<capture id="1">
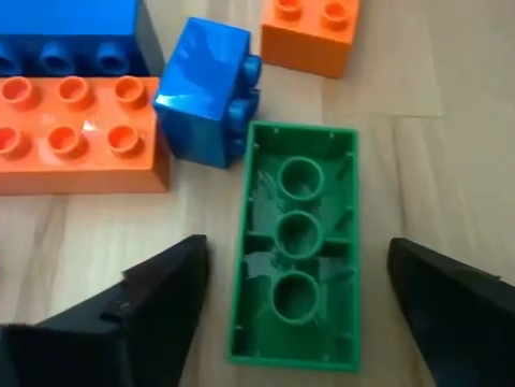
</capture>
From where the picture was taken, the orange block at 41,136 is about 0.096 metres away.
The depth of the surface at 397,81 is 0.117 metres.
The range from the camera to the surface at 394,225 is 0.101 metres.
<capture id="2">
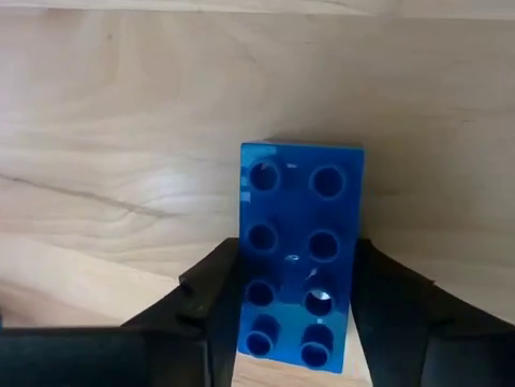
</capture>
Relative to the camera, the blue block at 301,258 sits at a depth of 0.069 metres.
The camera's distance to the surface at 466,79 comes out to 0.070 metres.
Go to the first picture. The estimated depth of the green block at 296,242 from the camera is 0.091 metres.
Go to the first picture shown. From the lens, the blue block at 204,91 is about 0.090 metres away.
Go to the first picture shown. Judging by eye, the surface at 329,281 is 0.091 metres from the camera.
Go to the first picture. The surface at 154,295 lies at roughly 0.070 metres from the camera.
